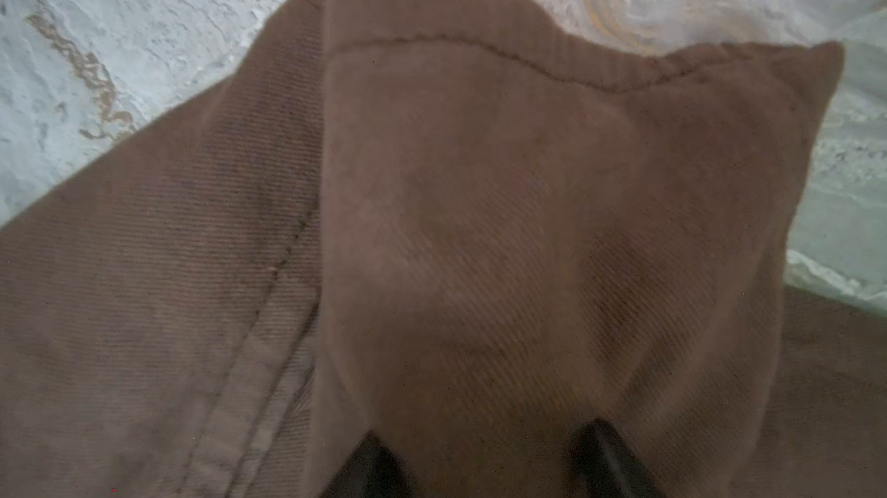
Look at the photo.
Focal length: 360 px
| gripper line to the brown cloth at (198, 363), vertical (wrist cam) | 0.5 inches up |
| the brown cloth along-axis distance ahead of gripper | 0.6 inches |
| the brown cloth left/right from fingers | 3.1 inches to the left |
